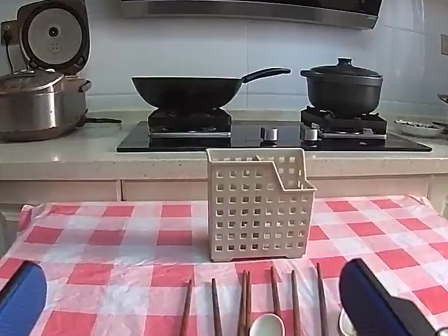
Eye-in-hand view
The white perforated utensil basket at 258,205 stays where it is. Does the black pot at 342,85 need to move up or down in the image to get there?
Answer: Down.
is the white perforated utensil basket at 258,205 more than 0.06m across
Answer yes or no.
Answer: Yes.
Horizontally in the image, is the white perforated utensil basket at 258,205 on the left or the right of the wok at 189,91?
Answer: Right.
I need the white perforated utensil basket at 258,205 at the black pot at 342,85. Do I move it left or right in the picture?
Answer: Right.
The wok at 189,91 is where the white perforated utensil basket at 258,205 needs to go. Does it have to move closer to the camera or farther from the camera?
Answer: Farther.
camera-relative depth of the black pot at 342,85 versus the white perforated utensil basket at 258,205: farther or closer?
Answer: Farther.
